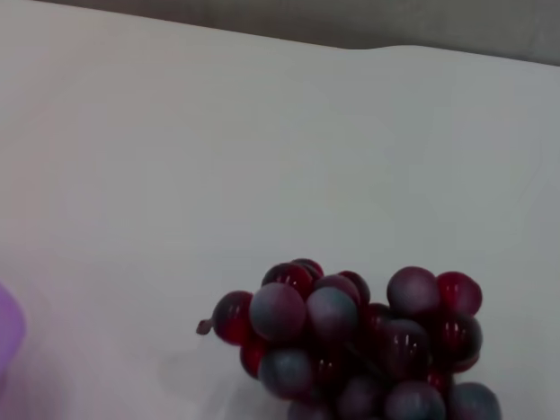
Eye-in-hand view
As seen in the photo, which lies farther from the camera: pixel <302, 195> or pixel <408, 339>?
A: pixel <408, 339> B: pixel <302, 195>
B
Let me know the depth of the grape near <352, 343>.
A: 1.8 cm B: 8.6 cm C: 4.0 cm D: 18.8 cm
D
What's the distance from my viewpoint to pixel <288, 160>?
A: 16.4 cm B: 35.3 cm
B
